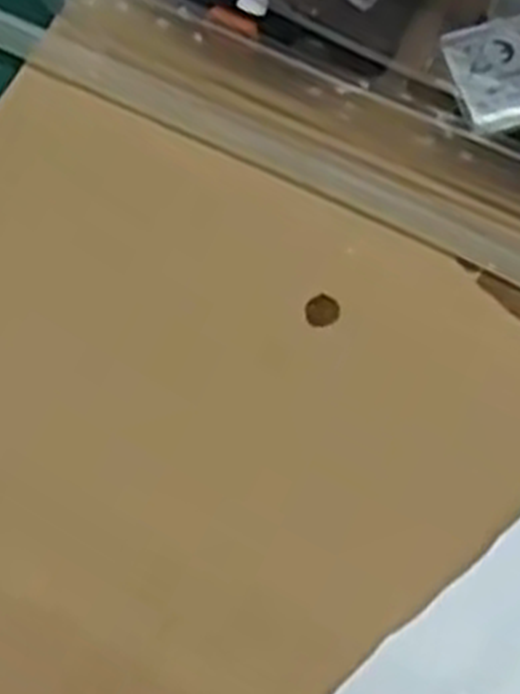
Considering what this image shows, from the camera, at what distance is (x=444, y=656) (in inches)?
7.13

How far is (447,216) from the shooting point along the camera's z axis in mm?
214

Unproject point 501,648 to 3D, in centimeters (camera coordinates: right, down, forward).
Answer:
(3.5, 4.3, 18.1)

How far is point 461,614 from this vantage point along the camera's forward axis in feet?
0.601

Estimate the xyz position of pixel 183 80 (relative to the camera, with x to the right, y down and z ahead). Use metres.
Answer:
(-0.014, -0.050, 0.224)

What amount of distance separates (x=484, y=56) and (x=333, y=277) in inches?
1.79

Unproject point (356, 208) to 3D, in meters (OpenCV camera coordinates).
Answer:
(0.017, -0.024, 0.214)

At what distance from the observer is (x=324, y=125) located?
222 millimetres

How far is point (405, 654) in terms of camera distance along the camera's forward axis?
0.595 ft

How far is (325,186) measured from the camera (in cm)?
21.6

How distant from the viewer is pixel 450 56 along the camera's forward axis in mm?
208

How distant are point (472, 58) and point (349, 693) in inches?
4.14

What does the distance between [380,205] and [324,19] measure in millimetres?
36

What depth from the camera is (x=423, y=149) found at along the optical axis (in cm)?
21.9

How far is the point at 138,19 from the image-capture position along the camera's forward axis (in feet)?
0.747
